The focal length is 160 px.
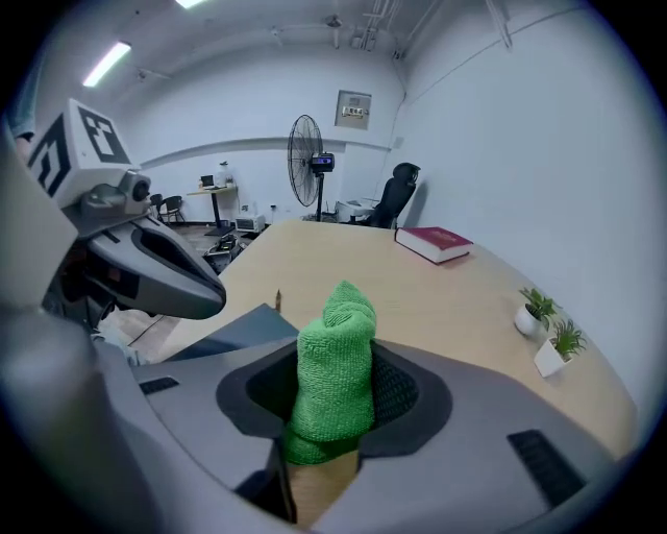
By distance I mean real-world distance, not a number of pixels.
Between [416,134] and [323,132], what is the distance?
123.8 centimetres

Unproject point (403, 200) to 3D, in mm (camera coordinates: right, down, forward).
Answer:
(676, -586, 1451)

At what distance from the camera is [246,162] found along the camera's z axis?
2.088 metres

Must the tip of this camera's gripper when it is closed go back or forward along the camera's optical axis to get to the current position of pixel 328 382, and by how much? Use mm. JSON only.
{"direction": "back", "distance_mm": 49}

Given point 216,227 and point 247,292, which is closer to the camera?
point 247,292

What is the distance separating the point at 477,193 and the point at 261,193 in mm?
2746

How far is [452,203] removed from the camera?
98.7 centimetres

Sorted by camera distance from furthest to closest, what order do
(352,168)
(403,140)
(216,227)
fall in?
(216,227), (352,168), (403,140)

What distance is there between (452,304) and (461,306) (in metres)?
0.019

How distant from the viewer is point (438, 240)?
1.446ft

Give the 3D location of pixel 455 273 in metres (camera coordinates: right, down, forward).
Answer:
(0.323, 0.038, 0.367)

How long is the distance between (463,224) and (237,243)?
87.61 inches

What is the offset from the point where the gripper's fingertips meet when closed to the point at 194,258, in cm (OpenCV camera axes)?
(-12.0, -5.5, 0.8)

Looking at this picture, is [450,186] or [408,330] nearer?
[408,330]

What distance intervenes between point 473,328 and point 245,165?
3015mm

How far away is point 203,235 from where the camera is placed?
220.6 centimetres

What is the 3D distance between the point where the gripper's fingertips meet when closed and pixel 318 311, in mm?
120

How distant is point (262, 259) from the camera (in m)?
0.330

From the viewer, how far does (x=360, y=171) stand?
2.143m

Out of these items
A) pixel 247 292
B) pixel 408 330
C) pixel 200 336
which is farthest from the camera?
pixel 247 292

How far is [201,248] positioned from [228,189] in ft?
3.295

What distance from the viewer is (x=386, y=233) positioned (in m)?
0.592

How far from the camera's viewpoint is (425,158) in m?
1.286

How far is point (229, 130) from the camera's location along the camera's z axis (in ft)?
5.772

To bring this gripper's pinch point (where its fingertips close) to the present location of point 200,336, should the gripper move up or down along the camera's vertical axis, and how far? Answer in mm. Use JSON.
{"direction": "down", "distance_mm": 42}

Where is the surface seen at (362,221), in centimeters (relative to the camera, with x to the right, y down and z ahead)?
(28.8, -41.6, 168.5)

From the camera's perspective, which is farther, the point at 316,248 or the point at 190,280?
the point at 316,248
